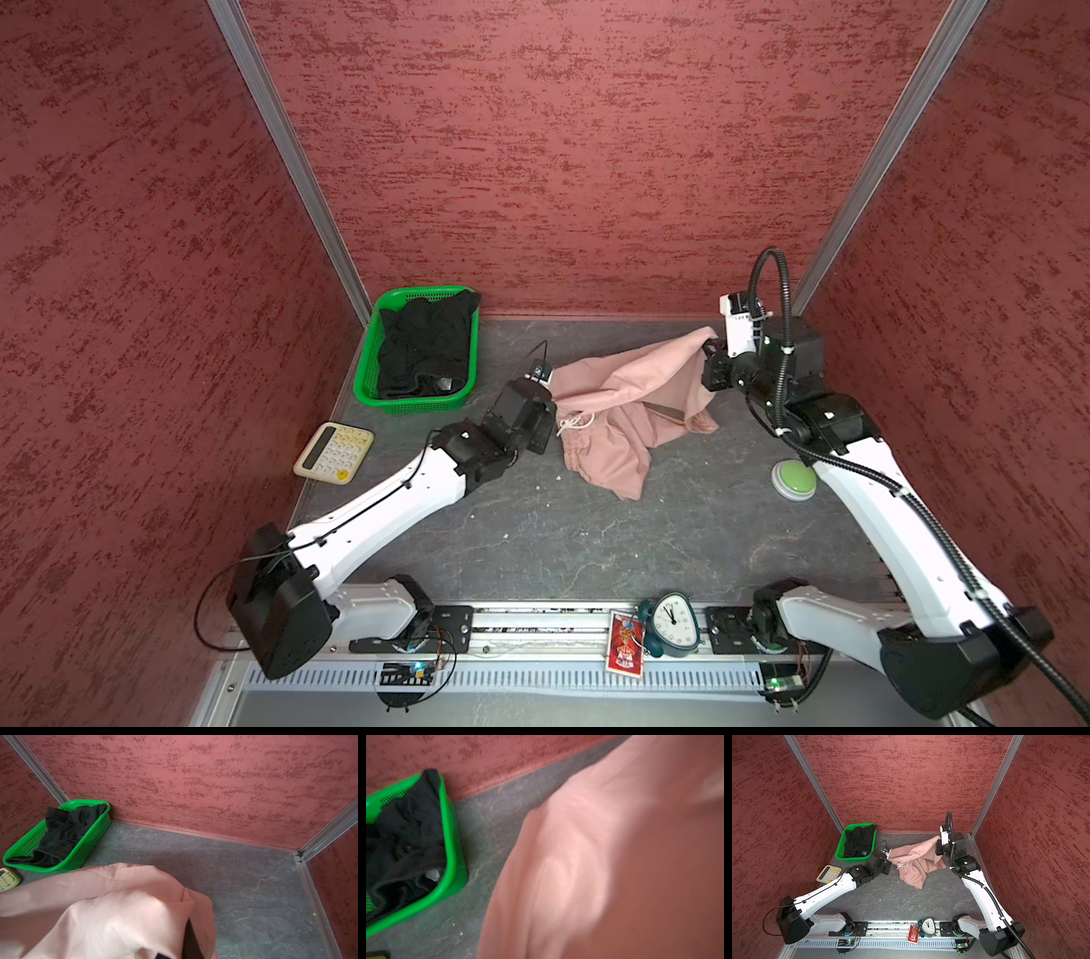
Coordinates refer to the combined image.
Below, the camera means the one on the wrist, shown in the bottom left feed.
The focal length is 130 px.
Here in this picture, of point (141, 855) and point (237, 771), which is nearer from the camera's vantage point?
point (237, 771)

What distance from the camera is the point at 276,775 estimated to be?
362 millimetres

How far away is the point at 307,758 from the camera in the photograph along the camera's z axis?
0.32 metres

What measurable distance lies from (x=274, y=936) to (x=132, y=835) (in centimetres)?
62.6

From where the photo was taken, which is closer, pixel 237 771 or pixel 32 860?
pixel 237 771

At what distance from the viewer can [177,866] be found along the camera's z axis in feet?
1.64

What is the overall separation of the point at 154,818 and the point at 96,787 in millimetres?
295

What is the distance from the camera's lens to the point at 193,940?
0.208 feet

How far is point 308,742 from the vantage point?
0.30 meters

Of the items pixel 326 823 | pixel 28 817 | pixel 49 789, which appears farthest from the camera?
pixel 49 789

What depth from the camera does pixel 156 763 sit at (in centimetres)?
42.6

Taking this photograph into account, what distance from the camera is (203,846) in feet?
1.81

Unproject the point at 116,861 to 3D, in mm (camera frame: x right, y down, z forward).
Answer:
(-252, 72, 532)

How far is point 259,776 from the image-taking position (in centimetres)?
37.4

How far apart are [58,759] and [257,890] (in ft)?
3.02

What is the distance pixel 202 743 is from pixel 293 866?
20.21 inches

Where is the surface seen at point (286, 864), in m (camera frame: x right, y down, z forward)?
(0.417, 0.073, 0.475)
